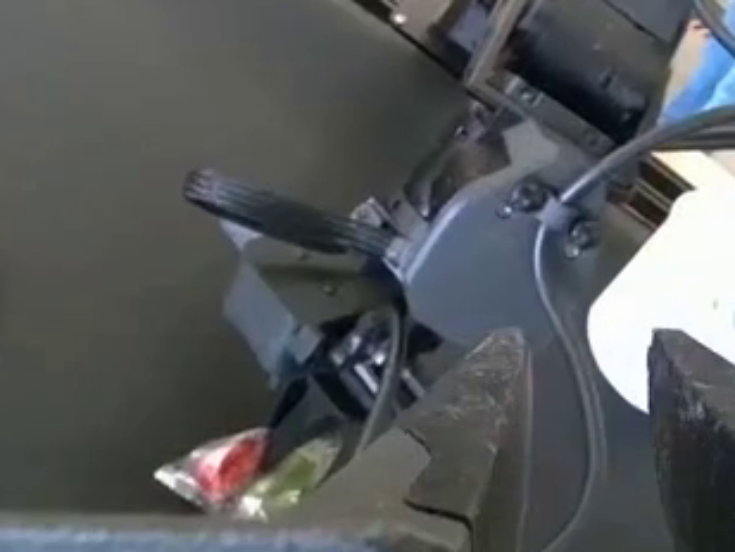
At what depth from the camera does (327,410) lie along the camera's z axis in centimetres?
38.2

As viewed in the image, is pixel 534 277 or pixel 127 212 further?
pixel 127 212

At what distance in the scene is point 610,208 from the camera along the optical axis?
0.68 metres

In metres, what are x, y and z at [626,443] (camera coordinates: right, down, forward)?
(0.183, 0.120, 0.528)

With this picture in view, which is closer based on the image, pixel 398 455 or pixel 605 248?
pixel 398 455

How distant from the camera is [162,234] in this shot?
1.526 feet

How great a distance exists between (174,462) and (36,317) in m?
0.10

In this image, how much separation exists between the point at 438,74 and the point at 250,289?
0.41 meters

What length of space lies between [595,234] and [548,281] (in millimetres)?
23

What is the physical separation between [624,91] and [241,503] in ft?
0.85

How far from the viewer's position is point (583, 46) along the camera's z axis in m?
0.29

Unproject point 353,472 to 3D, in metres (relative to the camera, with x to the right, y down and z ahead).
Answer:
(-0.001, 0.016, 0.067)

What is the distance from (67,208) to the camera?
449 mm

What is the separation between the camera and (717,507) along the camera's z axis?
0.07 metres

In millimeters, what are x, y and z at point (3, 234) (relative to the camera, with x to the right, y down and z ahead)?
(-177, -22, 426)

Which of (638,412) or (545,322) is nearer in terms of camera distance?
(545,322)

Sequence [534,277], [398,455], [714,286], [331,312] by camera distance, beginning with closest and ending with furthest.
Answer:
[398,455]
[534,277]
[331,312]
[714,286]

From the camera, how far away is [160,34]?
0.55 meters

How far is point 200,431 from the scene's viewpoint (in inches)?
16.17

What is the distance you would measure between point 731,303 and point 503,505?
562 millimetres

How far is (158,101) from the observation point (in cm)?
51.6

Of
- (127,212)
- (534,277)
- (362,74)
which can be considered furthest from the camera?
(362,74)

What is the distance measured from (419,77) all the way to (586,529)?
386mm
